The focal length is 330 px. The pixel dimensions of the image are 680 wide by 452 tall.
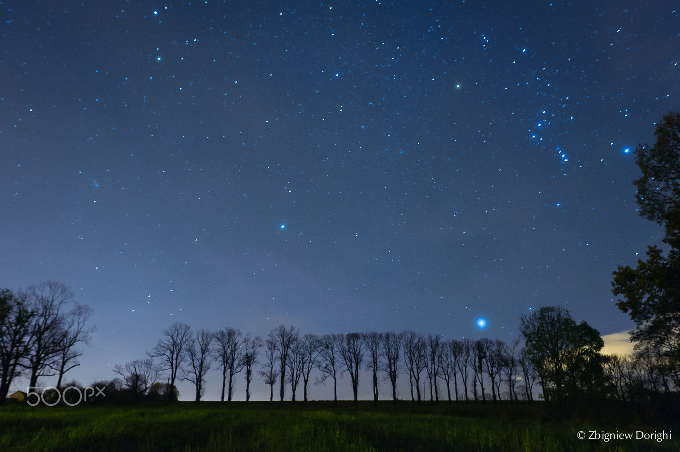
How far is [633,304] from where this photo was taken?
59.9 ft

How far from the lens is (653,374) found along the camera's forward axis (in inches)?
877

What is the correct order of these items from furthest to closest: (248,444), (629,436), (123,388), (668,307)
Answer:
(123,388)
(668,307)
(629,436)
(248,444)

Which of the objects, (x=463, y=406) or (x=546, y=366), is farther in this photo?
(x=463, y=406)

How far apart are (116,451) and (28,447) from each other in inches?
97.8

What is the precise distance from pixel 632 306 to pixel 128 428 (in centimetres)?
2643

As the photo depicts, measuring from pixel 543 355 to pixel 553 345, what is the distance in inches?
75.6

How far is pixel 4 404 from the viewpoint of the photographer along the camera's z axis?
114 ft

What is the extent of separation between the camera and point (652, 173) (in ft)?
63.4

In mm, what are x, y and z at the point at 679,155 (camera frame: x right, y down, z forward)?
(19335, -4015, 18500)

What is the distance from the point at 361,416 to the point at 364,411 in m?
18.7

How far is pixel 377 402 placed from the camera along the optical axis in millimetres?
67750

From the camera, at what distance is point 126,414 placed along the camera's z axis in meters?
20.4

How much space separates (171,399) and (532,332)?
61.6 metres

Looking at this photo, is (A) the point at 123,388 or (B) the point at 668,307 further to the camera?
(A) the point at 123,388

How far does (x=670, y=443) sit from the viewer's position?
1259 centimetres

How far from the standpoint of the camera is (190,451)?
10.7 metres

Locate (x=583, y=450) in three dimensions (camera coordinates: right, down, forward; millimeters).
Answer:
(8110, 7479, 10836)

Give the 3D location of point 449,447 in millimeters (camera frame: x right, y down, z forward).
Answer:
(4024, 8204, 12000)

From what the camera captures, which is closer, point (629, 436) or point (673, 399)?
point (629, 436)

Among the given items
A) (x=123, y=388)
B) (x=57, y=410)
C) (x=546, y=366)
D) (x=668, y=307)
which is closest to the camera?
(x=668, y=307)

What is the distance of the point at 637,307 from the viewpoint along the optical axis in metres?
18.2

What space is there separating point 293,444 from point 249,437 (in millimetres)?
3644
